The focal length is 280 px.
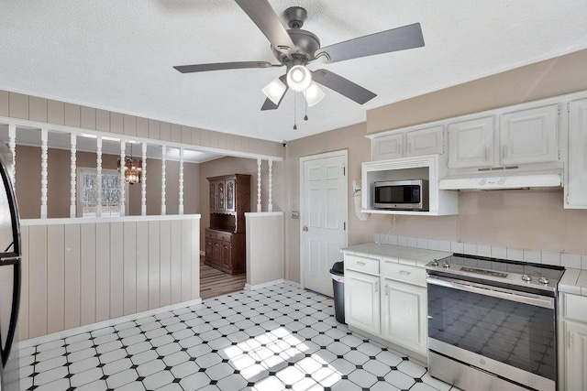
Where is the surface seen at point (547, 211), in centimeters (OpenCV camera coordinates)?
(199, 13, 223)

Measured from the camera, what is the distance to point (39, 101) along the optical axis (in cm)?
283

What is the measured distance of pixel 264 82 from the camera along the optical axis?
253cm

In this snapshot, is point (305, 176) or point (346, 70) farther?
point (305, 176)

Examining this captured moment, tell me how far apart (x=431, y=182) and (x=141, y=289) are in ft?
11.3

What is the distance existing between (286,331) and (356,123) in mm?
2740

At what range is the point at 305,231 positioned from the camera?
14.9 feet

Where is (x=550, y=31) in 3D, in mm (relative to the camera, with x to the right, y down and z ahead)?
(1633, -1042, 1803)

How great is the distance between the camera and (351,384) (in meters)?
2.23

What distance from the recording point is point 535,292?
1.83 meters

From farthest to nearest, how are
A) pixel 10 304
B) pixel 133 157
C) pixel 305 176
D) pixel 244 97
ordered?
pixel 133 157, pixel 305 176, pixel 244 97, pixel 10 304

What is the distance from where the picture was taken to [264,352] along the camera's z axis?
2703 mm

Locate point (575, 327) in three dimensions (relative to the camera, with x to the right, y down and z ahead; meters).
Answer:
(1.71, 0.80, 1.73)

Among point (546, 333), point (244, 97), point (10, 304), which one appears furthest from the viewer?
point (244, 97)

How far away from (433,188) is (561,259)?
1.04 m

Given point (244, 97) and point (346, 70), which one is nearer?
point (346, 70)

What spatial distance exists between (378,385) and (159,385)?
1.70 meters

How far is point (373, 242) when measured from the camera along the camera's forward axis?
3523 millimetres

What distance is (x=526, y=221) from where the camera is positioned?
2.32m

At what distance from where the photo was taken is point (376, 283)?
9.02 feet

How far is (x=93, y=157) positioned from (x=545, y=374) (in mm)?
7446

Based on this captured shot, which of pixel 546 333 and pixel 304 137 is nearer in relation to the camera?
pixel 546 333

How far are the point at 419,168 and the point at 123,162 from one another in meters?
3.42
